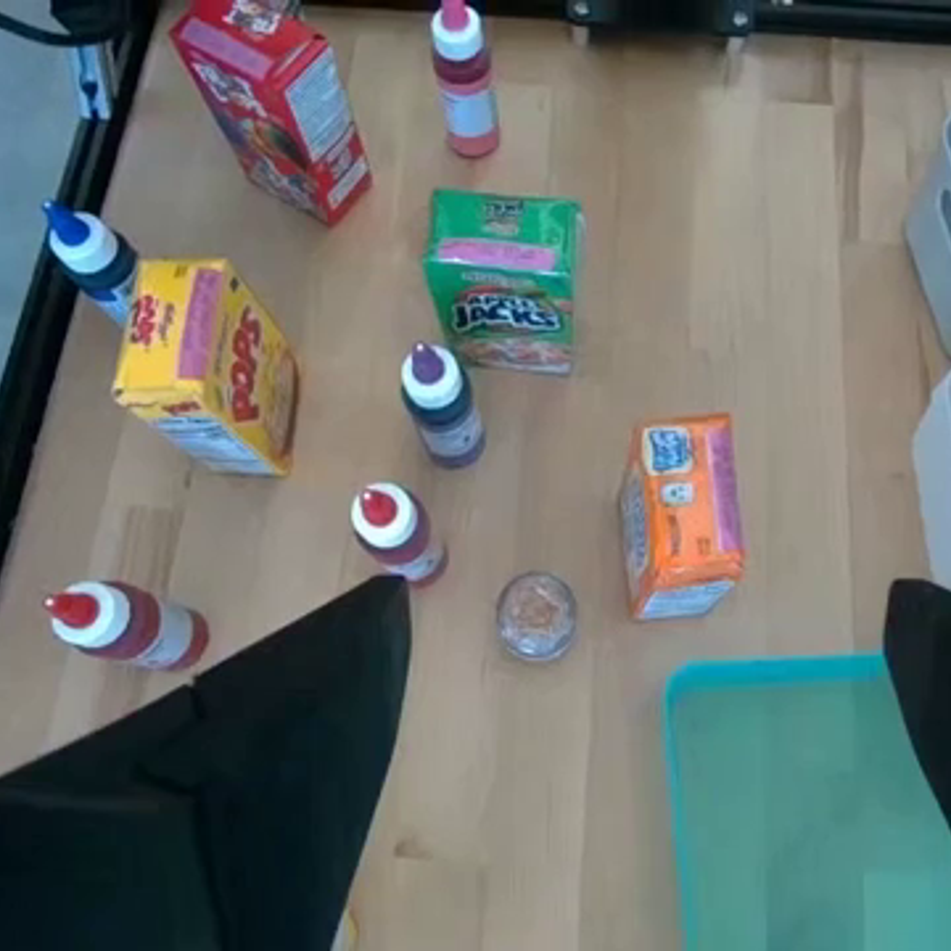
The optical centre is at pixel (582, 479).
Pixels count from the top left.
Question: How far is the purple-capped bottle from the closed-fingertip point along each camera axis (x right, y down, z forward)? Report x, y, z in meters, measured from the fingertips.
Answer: (-0.079, -0.063, 0.294)

